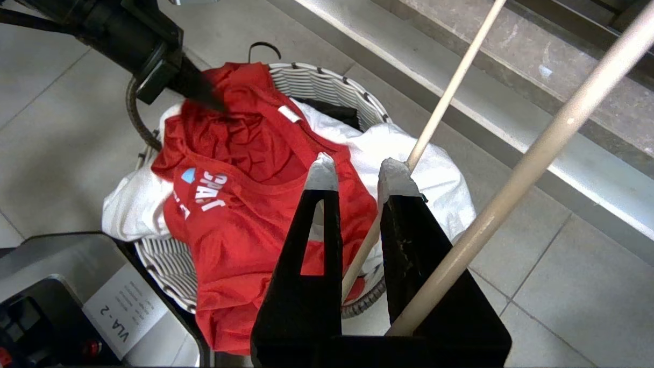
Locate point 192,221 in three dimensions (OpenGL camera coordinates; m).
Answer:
(-0.153, -0.042, -0.401)

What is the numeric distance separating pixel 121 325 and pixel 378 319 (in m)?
0.458

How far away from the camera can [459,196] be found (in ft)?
1.330

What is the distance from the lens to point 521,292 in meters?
0.693

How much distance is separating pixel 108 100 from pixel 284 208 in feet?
2.388

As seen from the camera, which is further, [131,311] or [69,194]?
[69,194]

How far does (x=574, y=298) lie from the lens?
0.677 metres

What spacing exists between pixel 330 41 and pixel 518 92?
469 millimetres

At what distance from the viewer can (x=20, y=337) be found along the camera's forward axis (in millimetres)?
526

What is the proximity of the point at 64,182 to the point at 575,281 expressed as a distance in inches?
45.07

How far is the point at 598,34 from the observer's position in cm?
48.1

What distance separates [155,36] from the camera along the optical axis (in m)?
0.322

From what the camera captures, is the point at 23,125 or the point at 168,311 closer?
the point at 168,311

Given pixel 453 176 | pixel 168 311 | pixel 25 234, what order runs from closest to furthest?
pixel 453 176 < pixel 168 311 < pixel 25 234

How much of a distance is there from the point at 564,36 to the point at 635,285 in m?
0.499

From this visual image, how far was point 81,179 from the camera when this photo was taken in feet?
2.749

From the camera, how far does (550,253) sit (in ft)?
2.304

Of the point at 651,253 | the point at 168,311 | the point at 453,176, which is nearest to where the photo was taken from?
the point at 453,176

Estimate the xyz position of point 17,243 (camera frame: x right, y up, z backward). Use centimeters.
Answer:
(-72.1, -13.9, -81.8)

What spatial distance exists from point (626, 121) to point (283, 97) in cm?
47.3

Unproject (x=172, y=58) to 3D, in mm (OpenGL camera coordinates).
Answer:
(-145, 118, -330)

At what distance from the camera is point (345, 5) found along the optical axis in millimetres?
729

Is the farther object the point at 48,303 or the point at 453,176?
the point at 48,303
